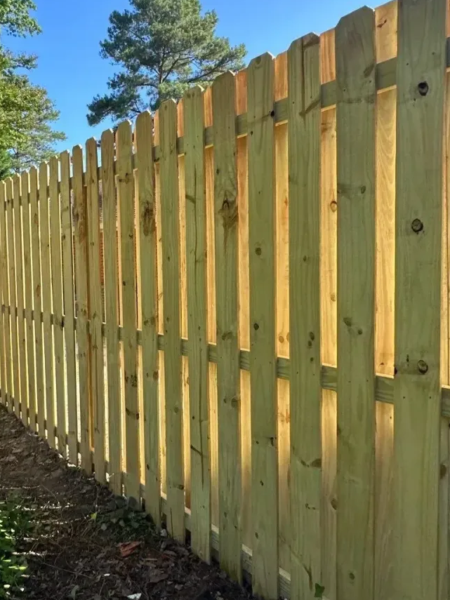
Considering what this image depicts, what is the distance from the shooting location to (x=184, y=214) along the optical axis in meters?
2.22

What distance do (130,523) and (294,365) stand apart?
146 centimetres

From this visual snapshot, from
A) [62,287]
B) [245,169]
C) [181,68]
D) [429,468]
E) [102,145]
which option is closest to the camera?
[429,468]

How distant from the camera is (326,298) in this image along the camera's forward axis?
170cm

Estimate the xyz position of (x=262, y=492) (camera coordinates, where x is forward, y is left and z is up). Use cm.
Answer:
(194, -13, -74)

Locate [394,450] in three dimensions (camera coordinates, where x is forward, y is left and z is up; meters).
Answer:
(1.50, -0.47, -0.43)

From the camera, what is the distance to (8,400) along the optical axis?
446 centimetres

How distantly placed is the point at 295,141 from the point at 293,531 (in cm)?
138

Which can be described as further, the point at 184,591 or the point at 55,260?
the point at 55,260

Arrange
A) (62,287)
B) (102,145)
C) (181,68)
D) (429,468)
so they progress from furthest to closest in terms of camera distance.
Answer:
(181,68) > (62,287) > (102,145) > (429,468)

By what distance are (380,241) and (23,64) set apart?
2021 centimetres

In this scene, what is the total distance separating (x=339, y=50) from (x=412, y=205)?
0.56 m

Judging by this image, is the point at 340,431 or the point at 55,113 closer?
the point at 340,431

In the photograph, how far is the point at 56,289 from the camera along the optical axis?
3.48 meters

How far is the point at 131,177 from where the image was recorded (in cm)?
261

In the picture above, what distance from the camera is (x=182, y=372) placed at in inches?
91.5

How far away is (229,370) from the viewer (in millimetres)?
2029

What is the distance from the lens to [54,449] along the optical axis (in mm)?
3579

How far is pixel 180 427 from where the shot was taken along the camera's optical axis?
92.5 inches

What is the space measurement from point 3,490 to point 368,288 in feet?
8.79

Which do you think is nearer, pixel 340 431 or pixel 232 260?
pixel 340 431

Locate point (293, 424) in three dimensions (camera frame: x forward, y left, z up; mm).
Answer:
(1763, -221, -427)

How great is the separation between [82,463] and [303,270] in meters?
2.30
